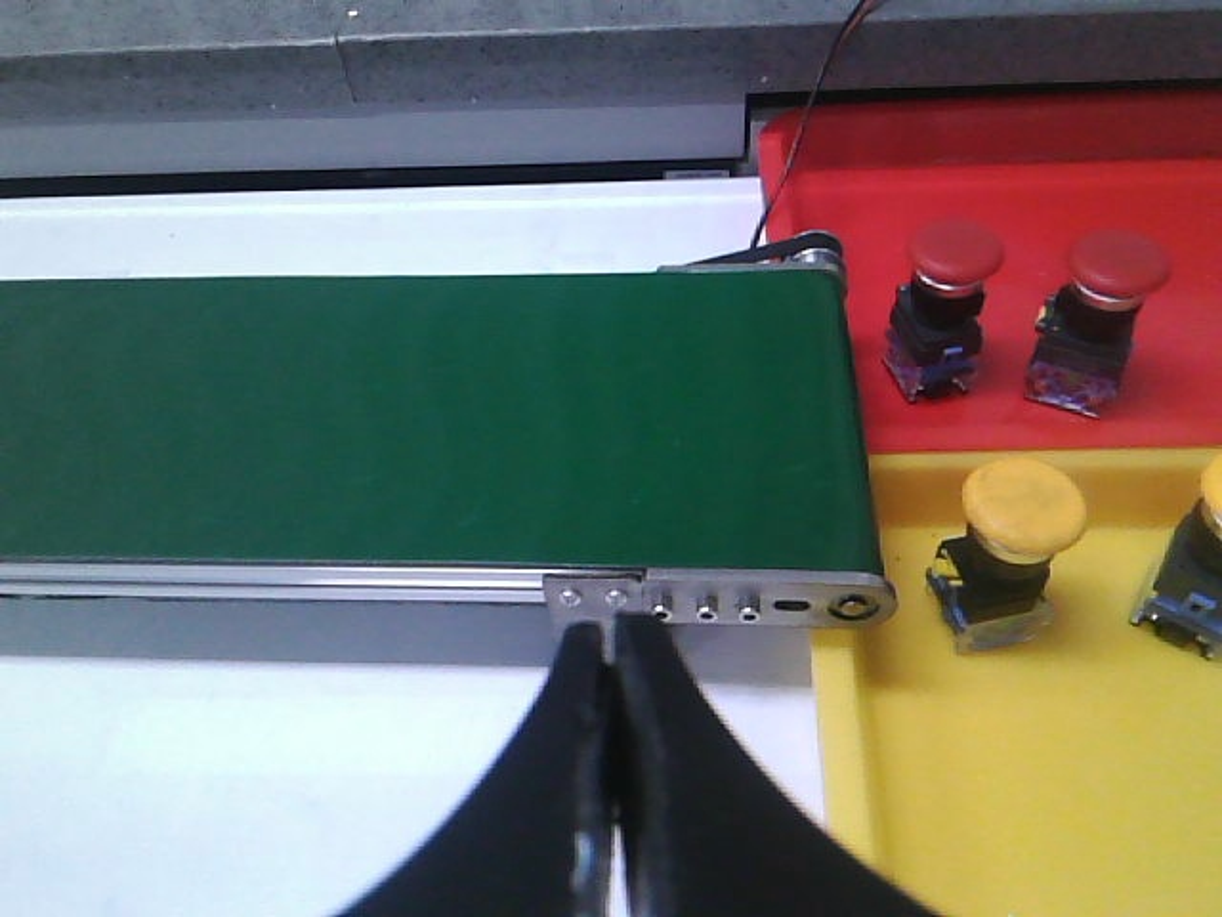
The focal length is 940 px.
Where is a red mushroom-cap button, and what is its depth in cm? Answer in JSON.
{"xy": [957, 253], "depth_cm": 38.1}
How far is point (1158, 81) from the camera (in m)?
0.503
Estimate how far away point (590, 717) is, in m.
0.088
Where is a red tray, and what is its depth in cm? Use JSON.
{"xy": [1051, 170], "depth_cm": 53.5}
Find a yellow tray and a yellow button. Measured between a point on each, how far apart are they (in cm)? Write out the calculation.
Yellow tray: pixel (1037, 778), depth ≈ 32.0 cm
Yellow button: pixel (1024, 505), depth ≈ 30.2 cm
Offset in the image plane ≈ 9.4 cm
Depth offset = 32.0 - 30.2 = 1.8 cm
Distance = √(offset in the image plane² + depth offset²) = √(9.4² + 1.8²) = 9.6 cm
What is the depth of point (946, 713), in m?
0.337
